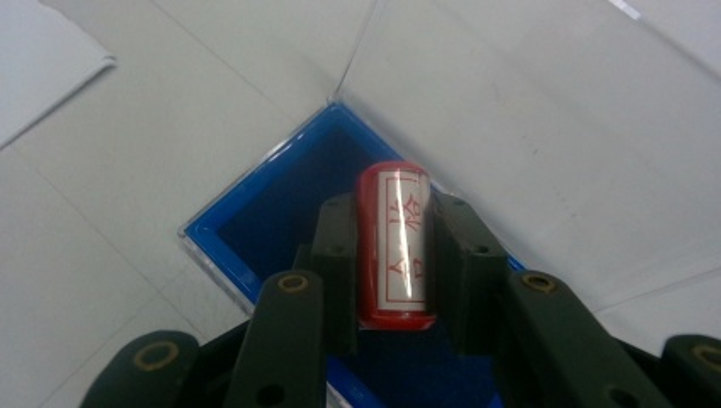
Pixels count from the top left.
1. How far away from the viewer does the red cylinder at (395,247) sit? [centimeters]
About 9.0 cm
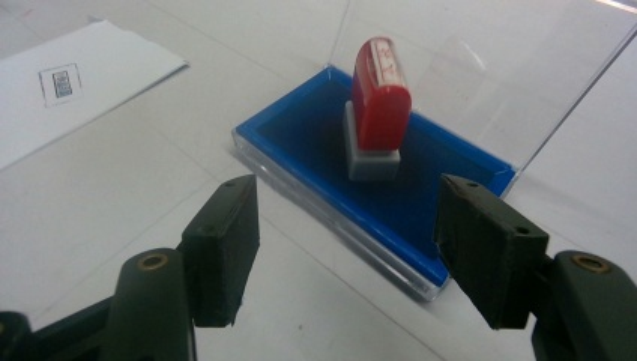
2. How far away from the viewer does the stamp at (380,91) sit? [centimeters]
About 13.5 cm
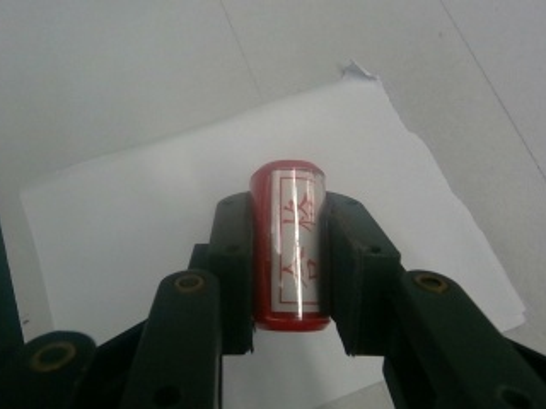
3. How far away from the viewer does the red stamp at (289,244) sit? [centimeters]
About 9.1 cm
